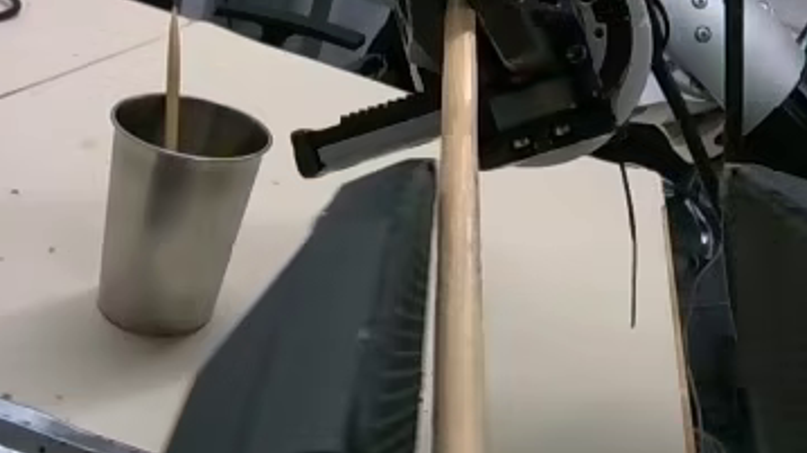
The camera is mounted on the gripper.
Does the steel cup have a width larger than 30 mm?
Yep.

Can you tell how far the steel cup is from the camera? (Unit: mm) Roughly is fine.
Relative to the camera, the steel cup sits at a depth of 349 mm.

Can you estimate how long the steel cup is? (Unit: mm) Roughly is fine.
In the real world, the longest dimension of the steel cup is about 99 mm.

